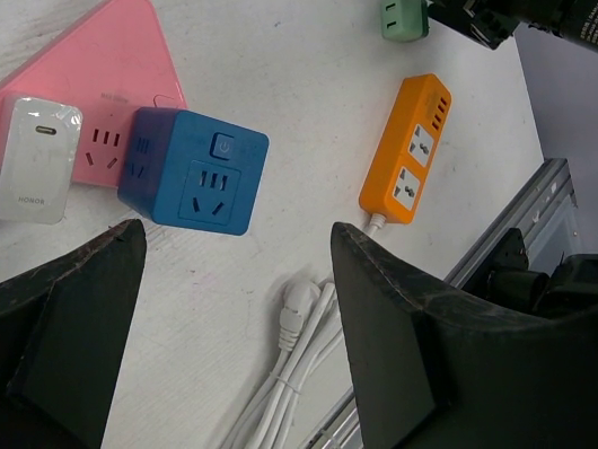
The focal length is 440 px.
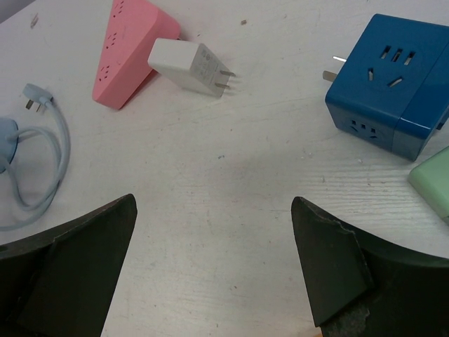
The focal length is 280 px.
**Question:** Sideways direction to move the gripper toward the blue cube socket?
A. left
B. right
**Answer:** B. right

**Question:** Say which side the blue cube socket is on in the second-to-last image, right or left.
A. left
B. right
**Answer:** A. left

